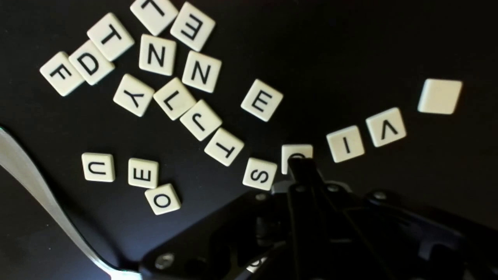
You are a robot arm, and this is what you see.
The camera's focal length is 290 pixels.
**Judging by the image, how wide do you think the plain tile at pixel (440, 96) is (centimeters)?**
About 2 cm.

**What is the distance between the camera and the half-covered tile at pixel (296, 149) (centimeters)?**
About 18 cm.

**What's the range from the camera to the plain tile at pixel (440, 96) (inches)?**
About 6 in.

